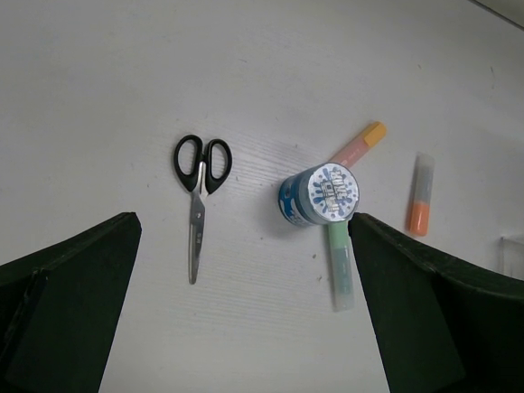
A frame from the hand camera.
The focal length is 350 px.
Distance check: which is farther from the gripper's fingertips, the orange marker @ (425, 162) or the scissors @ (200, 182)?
orange marker
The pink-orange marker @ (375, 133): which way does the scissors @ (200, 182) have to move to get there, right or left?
right
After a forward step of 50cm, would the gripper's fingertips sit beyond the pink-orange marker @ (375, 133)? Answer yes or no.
yes
